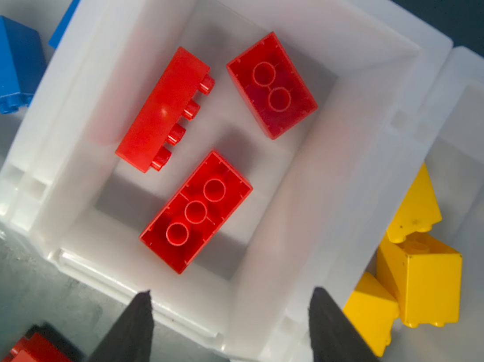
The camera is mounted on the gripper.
If this photo were printed and then turned round through a full circle, which side would the yellow lego at (x=418, y=267) be on, left or right? Answer: right
If the yellow brick at (x=370, y=309) is the target, is a rightward correction in the camera view the wrong move? Answer: no
To make more packing room between the gripper and the yellow lego at (x=418, y=267), which direction should the yellow lego at (x=418, y=267) be pushed, as seen from the camera, left or right? Answer: right
